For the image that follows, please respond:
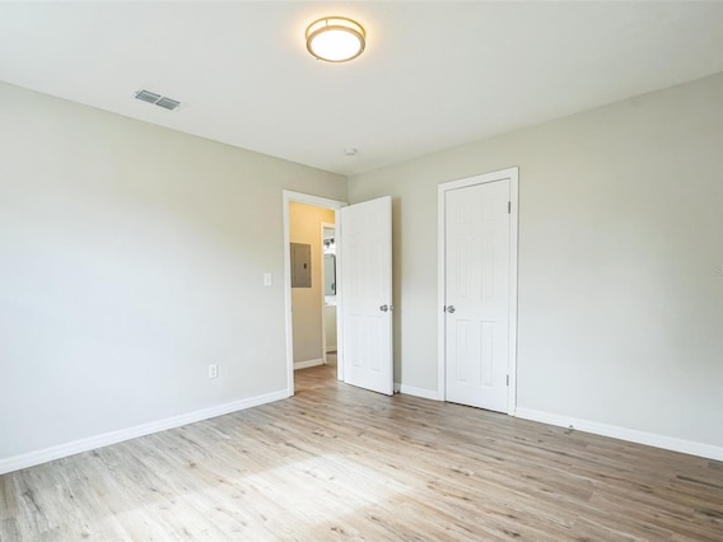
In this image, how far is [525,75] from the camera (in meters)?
2.53

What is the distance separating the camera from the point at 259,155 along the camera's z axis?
12.9ft

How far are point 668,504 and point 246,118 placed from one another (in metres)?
3.76

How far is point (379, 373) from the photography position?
4298 mm

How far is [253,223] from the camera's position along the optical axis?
3870mm

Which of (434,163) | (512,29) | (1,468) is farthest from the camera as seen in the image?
(434,163)

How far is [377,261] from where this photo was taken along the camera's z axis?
14.2ft

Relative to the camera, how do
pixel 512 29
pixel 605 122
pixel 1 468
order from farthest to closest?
pixel 605 122 → pixel 1 468 → pixel 512 29

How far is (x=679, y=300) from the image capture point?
2.72 meters

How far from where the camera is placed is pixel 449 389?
12.8ft

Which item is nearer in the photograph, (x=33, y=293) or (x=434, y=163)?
(x=33, y=293)

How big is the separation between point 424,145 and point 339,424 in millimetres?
2754

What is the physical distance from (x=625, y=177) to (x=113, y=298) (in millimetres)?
4022

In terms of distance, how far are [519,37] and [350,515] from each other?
275 cm

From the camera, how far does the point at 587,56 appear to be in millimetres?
2326

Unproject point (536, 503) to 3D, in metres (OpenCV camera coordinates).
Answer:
(0.96, 1.28, 2.13)

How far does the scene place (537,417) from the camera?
131 inches

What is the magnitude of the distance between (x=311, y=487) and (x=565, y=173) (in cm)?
304

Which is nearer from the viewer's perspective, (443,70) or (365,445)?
(443,70)

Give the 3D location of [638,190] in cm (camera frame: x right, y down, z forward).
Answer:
(204, -60, 288)

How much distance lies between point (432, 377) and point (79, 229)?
11.2 feet

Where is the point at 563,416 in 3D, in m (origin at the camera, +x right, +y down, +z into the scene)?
(1.67, 1.21, 3.21)

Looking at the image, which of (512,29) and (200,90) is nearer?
(512,29)
